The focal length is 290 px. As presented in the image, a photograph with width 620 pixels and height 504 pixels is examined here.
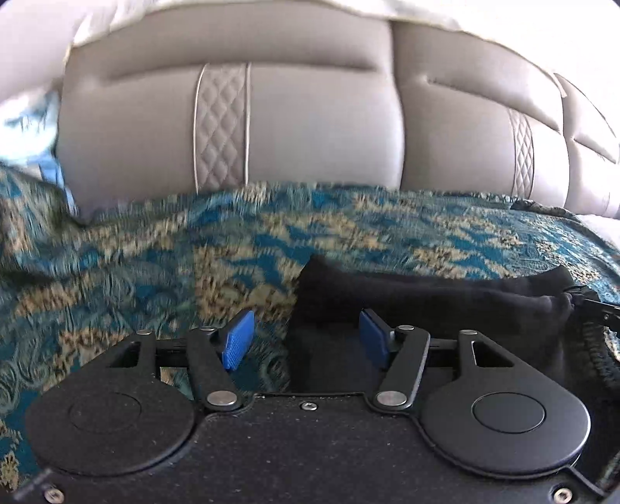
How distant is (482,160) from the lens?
20.36 inches

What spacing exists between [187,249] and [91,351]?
6.13 inches

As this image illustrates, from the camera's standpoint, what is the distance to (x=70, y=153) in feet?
1.243

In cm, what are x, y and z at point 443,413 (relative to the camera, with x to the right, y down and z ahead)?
(3.0, 3.7, 5.1)

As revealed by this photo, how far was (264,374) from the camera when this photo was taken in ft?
0.545

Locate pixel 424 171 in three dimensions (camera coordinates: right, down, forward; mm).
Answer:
(226, -144, 520)

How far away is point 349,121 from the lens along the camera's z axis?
1.511 ft

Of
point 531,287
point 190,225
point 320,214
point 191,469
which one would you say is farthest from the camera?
point 320,214

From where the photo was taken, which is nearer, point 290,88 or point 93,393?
point 93,393

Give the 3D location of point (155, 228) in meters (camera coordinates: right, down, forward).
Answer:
(-0.171, -0.018, 0.295)

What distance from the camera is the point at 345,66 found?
466 millimetres

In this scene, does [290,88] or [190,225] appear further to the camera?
[290,88]

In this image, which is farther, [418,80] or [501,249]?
[418,80]

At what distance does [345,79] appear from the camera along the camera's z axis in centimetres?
45.6

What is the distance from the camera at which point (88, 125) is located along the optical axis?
14.76 inches

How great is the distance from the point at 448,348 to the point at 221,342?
7.8 centimetres

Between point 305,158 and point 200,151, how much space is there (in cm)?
16.8

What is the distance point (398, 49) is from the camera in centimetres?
48.6

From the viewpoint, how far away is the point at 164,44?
377mm

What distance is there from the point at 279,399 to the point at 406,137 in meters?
0.544

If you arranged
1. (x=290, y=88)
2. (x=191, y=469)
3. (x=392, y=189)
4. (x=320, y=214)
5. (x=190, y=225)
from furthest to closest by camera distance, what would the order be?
(x=392, y=189) → (x=290, y=88) → (x=320, y=214) → (x=190, y=225) → (x=191, y=469)

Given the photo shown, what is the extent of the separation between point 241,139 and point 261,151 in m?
0.037

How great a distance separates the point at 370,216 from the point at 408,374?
0.336 m
